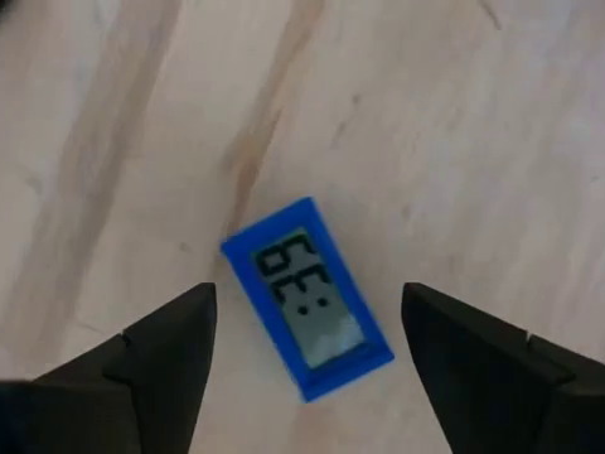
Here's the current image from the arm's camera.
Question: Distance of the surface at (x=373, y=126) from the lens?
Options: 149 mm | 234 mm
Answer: 149 mm

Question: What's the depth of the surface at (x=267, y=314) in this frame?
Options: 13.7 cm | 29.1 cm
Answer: 13.7 cm

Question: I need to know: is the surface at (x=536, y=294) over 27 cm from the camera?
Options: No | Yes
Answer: No

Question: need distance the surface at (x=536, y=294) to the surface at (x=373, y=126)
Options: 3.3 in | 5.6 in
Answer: 3.3 in

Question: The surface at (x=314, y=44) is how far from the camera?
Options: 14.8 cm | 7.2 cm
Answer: 14.8 cm

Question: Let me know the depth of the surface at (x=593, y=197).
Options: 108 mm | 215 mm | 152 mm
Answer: 152 mm

